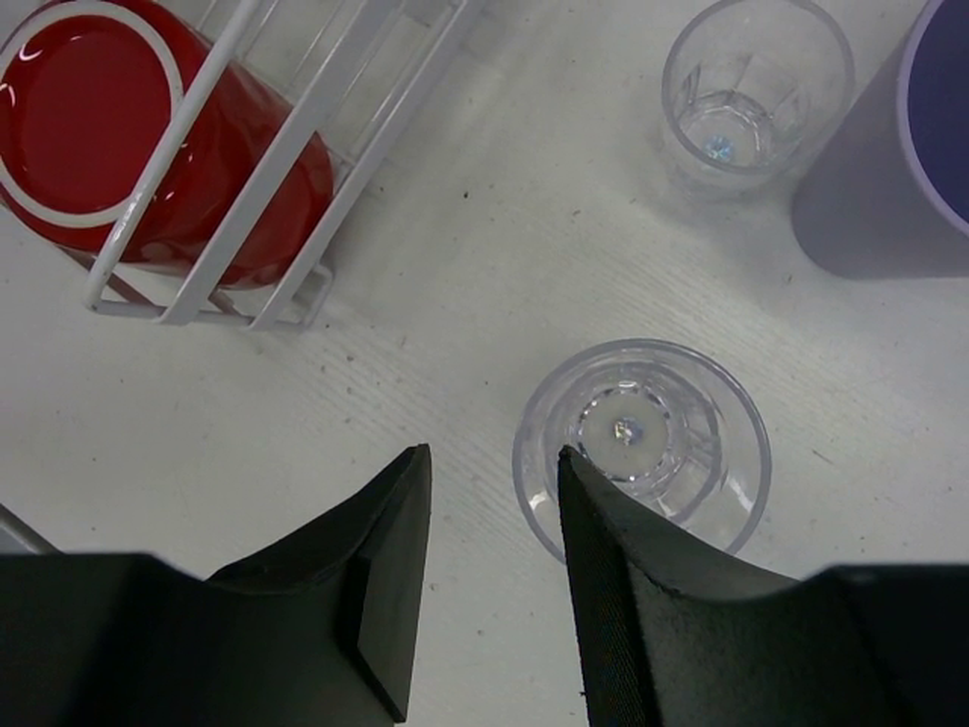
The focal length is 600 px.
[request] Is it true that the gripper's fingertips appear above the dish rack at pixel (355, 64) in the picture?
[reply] No.
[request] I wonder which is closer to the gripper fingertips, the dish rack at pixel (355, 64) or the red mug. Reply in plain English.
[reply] Closer one's the dish rack.
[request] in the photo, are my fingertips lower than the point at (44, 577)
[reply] No.
